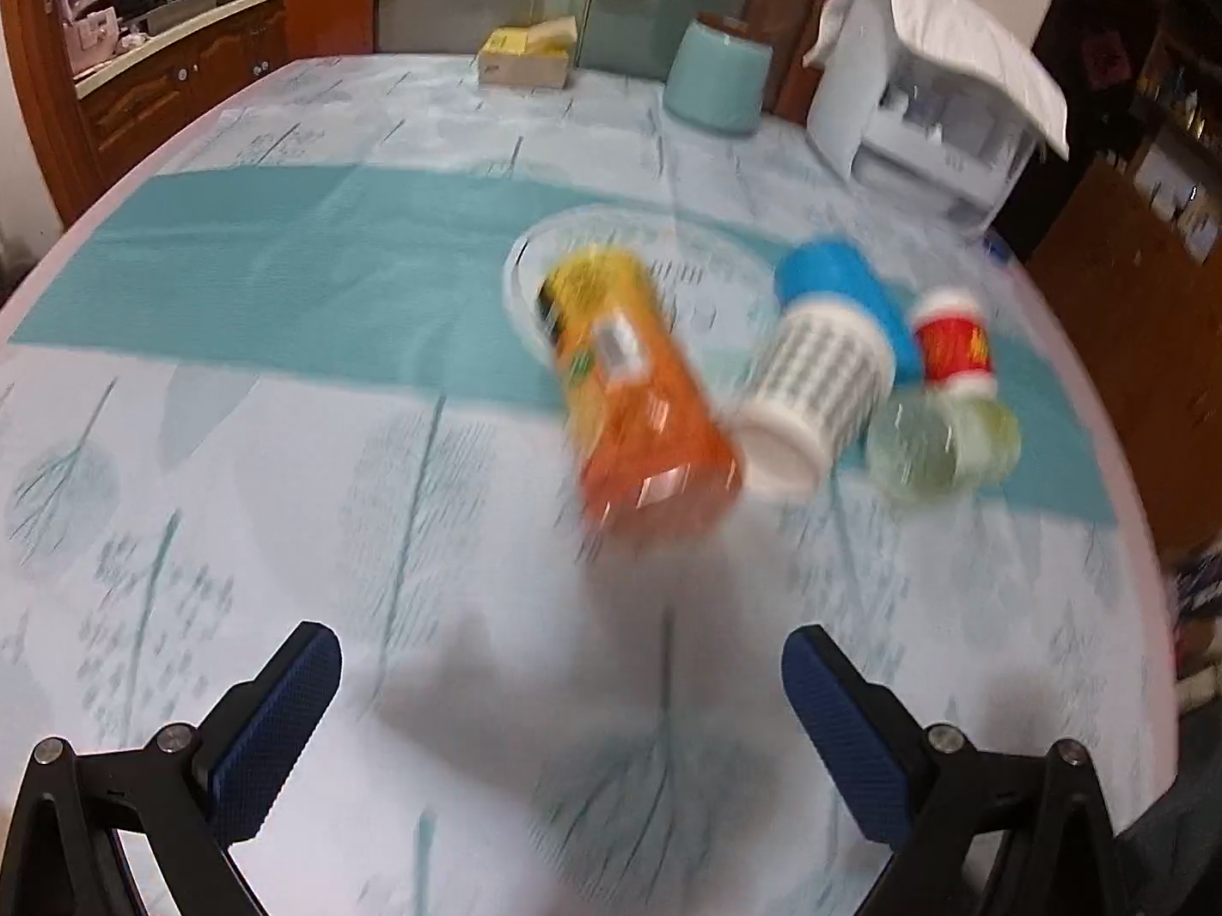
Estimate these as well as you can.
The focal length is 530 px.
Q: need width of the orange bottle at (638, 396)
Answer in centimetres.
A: 5.8 cm
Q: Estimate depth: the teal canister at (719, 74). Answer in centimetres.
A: 46.9 cm
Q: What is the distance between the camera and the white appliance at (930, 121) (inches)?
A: 16.6 in
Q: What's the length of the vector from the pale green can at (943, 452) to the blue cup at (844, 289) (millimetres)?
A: 123 mm
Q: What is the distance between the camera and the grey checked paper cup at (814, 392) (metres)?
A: 0.230 m
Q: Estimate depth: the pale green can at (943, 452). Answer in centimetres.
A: 22.3 cm
